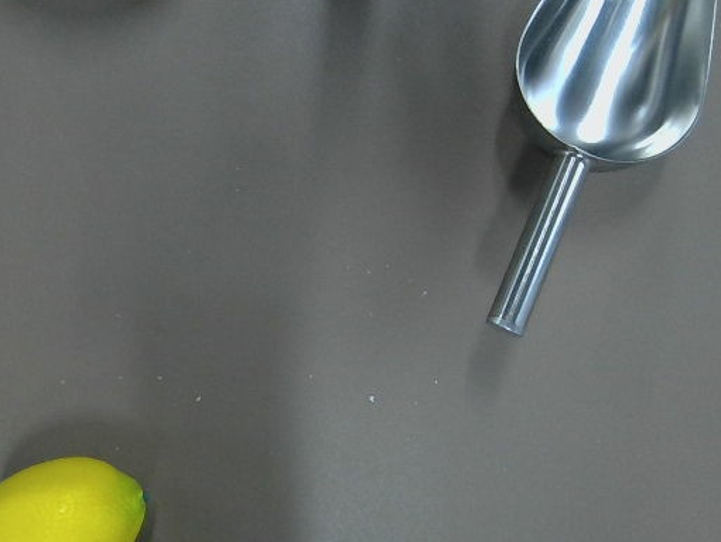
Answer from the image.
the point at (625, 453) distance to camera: 14.6 inches
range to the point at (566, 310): 14.5 inches
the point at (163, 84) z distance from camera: 14.4 inches
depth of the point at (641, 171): 14.6 inches
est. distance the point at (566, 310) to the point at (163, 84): 10.2 inches
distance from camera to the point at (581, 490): 14.5 inches
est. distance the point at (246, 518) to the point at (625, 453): 8.4 inches
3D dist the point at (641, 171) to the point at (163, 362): 11.4 inches
